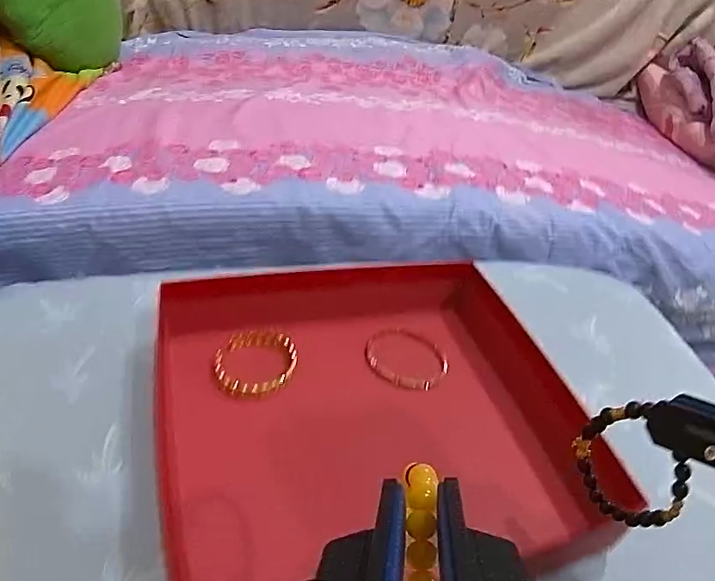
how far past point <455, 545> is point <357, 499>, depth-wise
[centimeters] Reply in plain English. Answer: Relative to the camera, point <357, 499> is deeper than point <455, 545> by 19.5 centimetres.
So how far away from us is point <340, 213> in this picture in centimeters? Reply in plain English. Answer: The camera sees point <340, 213> at a depth of 50.2 centimetres.
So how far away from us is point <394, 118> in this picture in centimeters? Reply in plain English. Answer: In this image, the depth of point <394, 118> is roughly 74.6 centimetres.
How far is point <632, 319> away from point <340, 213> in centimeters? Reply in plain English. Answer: Going straight from point <632, 319> to point <340, 213> covers 30.3 centimetres.
